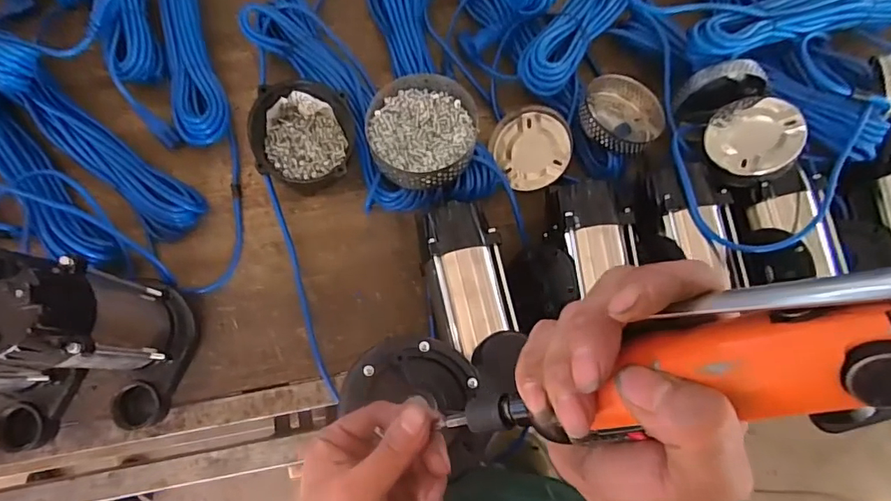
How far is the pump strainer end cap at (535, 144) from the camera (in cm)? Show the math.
Edge pixels: (529, 106), (529, 193)
True span ≈ 11.7 cm
Span in the image = 193 − 106 = 87 px
Focal length ≈ 480 px
Depth = focal length × true span ÷ span in the image = 480 × 11.7 ÷ 87 = 64.6 cm
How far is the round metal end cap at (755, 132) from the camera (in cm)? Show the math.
Edge pixels: (702, 137), (808, 137)
True span ≈ 12.7 cm
Span in the image = 808 − 702 = 106 px
Depth = focal length × true span ÷ span in the image = 480 × 12.7 ÷ 106 = 57.5 cm
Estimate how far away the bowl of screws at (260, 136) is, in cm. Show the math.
Edge pixels: (302, 80), (302, 194)
True span ≈ 14.6 cm
Span in the image = 194 − 80 = 114 px
Depth = focal length × true span ÷ span in the image = 480 × 14.6 ÷ 114 = 61.5 cm
